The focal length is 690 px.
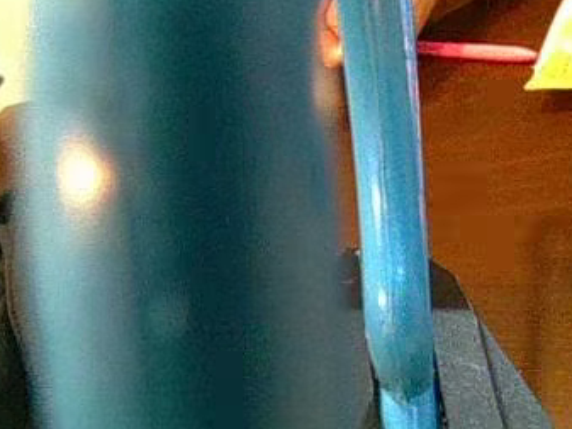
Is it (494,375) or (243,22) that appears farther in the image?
(494,375)

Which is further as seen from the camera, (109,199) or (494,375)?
(494,375)

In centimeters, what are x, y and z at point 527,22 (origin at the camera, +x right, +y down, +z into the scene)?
(14.7, -11.8, 41.9)

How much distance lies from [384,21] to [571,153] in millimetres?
270

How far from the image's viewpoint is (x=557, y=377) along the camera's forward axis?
232 mm

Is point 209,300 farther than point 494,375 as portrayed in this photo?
No

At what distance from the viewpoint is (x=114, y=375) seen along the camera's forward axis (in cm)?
5.5

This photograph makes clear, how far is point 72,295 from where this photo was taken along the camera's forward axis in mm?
56

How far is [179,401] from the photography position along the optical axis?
55 mm

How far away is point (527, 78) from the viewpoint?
374mm

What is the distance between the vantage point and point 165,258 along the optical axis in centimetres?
5.4

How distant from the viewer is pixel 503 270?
27.9 centimetres

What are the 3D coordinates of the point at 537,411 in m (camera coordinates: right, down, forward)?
(0.026, 0.021, 0.073)

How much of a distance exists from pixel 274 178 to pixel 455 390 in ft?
0.103

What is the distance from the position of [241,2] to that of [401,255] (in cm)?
3.0

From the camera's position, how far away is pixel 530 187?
30.6cm

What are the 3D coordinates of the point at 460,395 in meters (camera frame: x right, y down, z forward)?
(0.018, 0.019, 0.072)

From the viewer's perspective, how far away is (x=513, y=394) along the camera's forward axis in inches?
2.92

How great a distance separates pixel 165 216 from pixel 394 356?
0.098 ft

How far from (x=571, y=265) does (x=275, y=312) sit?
0.231 metres

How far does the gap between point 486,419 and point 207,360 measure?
0.031 m
